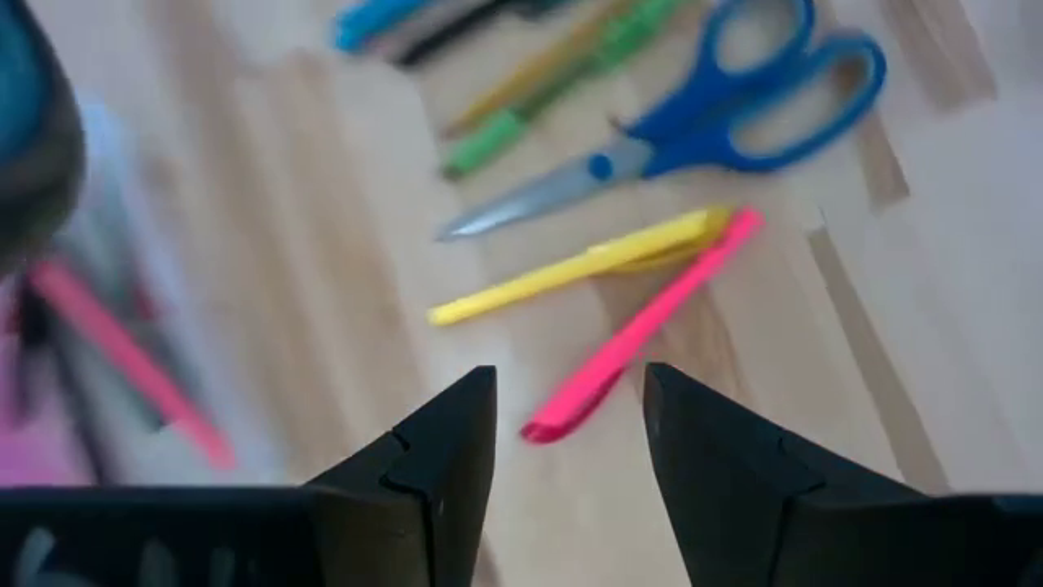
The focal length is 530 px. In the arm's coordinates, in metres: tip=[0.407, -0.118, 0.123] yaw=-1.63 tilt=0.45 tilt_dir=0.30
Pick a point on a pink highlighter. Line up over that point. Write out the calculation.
Pink highlighter: at (641, 326)
Spot straight below the gripper: (596, 363)
Error right in the picture ~ 0.019 m
Error up in the picture ~ 0.016 m
Picture right, in the arm's axes = (cos(yaw), sin(yaw)) = (cos(-1.63), sin(-1.63)) = (-0.059, -0.998)
Picture up, in the arm's axes = (-sin(yaw), cos(yaw)) = (0.998, -0.059)
Move = error right * picture right + error up * picture up = 0.019 * (-0.059, -0.998) + 0.016 * (0.998, -0.059) = (0.015, -0.020) m
Goal = tip + move = (0.407, -0.118) + (0.015, -0.020) = (0.422, -0.138) m
Length of the move = sqrt(0.015**2 + (-0.020)**2) = 0.025 m
Lined up to begin with (within 0.02 m)? 0.025 >= 0.02, so no
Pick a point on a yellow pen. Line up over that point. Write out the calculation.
Yellow pen: at (580, 266)
Spot straight below the gripper: (596, 363)
Error right in the picture ~ -0.006 m
Error up in the picture ~ 0.042 m
Picture right, in the arm's axes = (cos(yaw), sin(yaw)) = (cos(-1.63), sin(-1.63)) = (-0.059, -0.998)
Picture up, in the arm's axes = (-sin(yaw), cos(yaw)) = (0.998, -0.059)
Move = error right * picture right + error up * picture up = -0.006 * (-0.059, -0.998) + 0.042 * (0.998, -0.059) = (0.042, 0.004) m
Goal = tip + move = (0.407, -0.118) + (0.042, 0.004) = (0.449, -0.114) m
Length of the move = sqrt(0.042**2 + 0.004**2) = 0.042 m
Lined up to begin with (within 0.02 m)? 0.042 >= 0.02, so no
